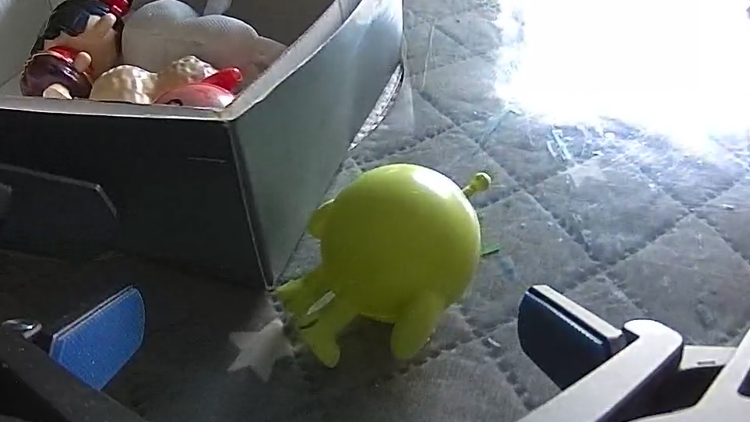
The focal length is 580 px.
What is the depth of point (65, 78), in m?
0.28
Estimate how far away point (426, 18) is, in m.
0.38
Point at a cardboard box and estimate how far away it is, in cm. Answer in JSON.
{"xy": [175, 156], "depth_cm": 17.3}
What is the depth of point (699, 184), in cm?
21.8
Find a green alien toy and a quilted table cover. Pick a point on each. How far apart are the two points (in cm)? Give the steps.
Green alien toy: pixel (396, 254), depth: about 15.9 cm
Quilted table cover: pixel (681, 234), depth: about 19.7 cm
Gap across the image: about 12.0 cm
Depth gap = 19.7 - 15.9 = 3.8 cm
Total distance = sqrt(gap across the image^2 + depth gap^2) = sqrt(12.0^2 + 3.8^2) = 12.6 cm
